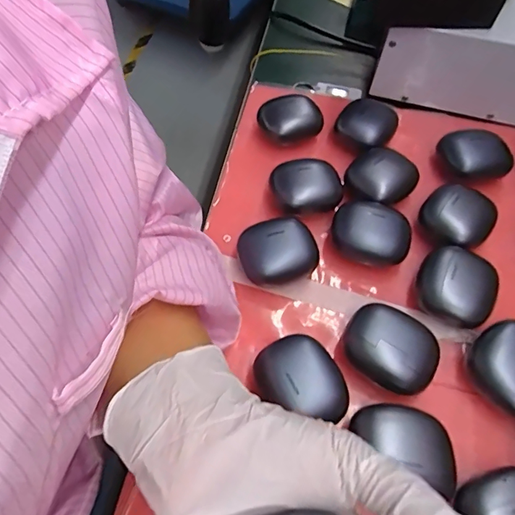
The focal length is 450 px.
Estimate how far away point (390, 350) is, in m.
0.280
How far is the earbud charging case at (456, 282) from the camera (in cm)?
32.1
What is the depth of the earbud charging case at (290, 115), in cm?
42.2
